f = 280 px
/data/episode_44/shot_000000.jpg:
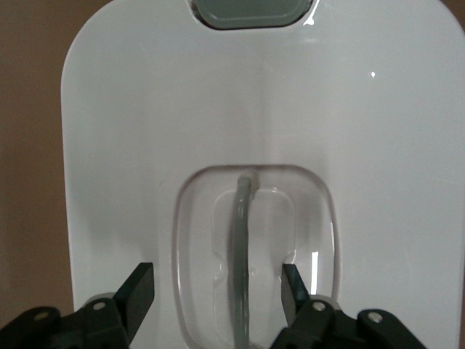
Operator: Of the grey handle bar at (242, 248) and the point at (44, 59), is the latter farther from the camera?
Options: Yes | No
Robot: Yes
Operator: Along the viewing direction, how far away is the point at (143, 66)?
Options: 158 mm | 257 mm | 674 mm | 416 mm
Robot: 158 mm
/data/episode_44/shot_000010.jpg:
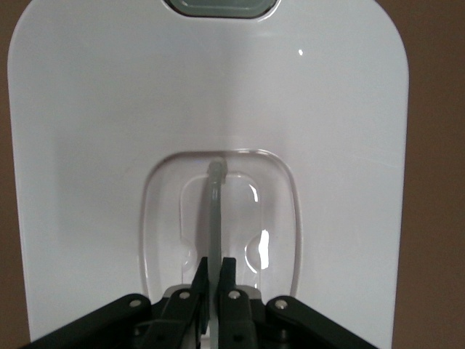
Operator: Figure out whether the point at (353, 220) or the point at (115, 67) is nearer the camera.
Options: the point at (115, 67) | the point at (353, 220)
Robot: the point at (115, 67)
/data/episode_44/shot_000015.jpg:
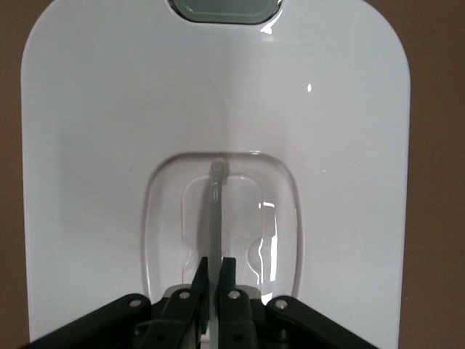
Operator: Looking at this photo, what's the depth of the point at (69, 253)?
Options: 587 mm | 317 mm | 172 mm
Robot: 172 mm
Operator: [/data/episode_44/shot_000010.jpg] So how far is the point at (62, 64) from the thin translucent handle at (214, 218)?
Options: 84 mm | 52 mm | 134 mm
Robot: 134 mm
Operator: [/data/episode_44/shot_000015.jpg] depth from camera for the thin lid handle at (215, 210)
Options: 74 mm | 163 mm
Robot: 163 mm
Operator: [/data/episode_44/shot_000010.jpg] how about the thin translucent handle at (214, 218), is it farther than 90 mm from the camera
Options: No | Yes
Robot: Yes
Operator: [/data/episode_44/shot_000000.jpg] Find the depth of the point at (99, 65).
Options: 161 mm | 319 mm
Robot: 161 mm
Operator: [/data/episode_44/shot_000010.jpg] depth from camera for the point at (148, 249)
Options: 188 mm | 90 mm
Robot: 188 mm
